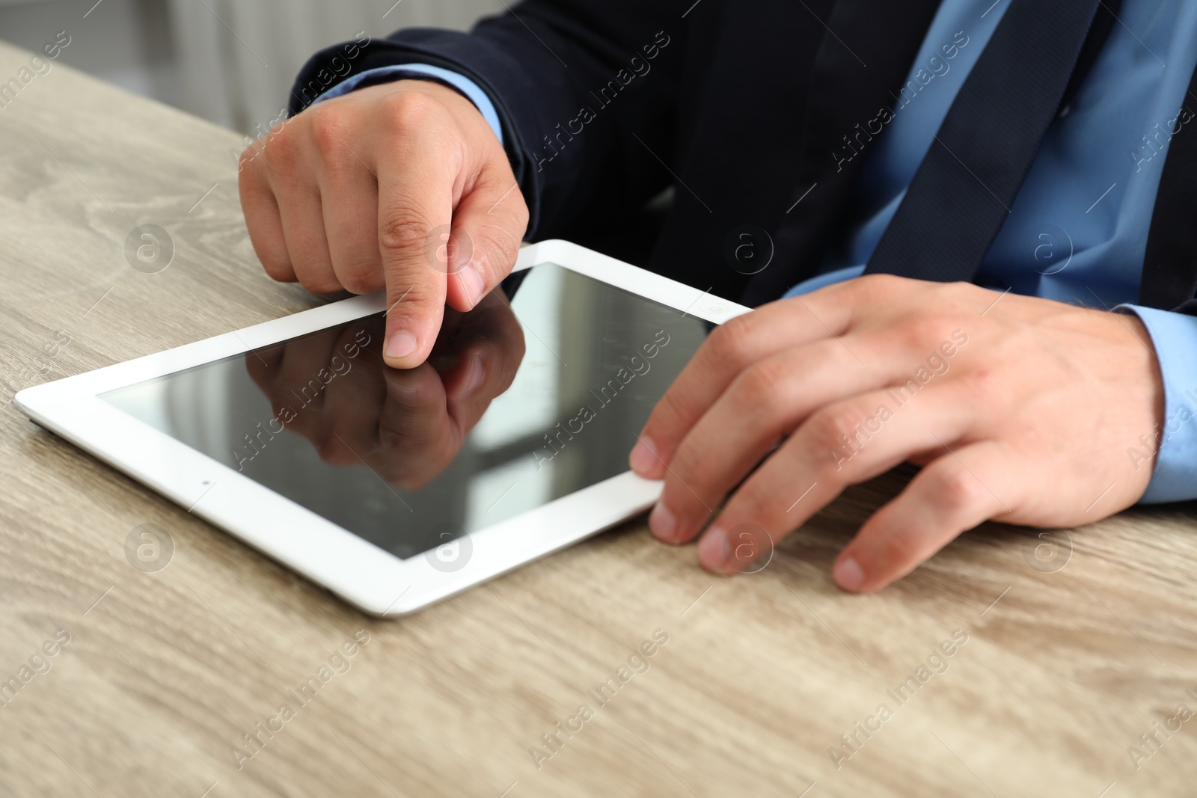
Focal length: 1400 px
The camera is separated from the white tablet by 455 millimetres.
Measured along its longest side, the white tablet is about 235 millimetres.
